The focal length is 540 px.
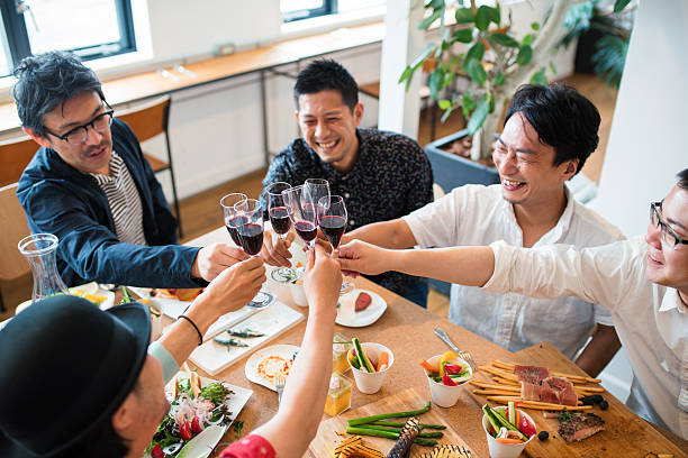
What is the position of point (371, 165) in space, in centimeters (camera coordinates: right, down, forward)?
(11, -26, 219)

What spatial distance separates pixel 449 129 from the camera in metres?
5.79

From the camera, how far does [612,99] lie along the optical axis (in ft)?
20.9

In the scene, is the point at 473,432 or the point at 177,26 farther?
the point at 177,26

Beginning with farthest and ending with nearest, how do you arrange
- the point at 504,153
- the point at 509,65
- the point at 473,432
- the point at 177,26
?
the point at 177,26
the point at 509,65
the point at 504,153
the point at 473,432

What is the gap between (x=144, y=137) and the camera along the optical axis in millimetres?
3223

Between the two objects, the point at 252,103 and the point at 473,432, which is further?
the point at 252,103

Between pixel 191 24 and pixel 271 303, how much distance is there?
3.20 m

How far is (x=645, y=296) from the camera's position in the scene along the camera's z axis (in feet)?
4.90

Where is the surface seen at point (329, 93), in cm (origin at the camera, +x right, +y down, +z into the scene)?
(-5, -51, 204)

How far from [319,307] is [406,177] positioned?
1.17m

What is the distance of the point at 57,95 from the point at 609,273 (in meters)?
1.76

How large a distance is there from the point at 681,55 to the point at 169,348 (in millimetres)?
2179

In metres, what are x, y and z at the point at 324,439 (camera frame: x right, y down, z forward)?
(-0.04, 0.47, 1.18)

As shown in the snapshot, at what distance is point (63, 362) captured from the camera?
749 millimetres

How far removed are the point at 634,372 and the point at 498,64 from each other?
2.07 meters

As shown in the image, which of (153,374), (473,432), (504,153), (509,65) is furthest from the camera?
(509,65)

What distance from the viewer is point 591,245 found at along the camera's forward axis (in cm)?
176

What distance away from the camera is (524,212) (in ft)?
6.10

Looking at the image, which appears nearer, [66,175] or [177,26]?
[66,175]

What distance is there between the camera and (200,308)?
4.18 ft

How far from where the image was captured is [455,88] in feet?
20.4

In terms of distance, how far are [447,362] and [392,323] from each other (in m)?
0.28
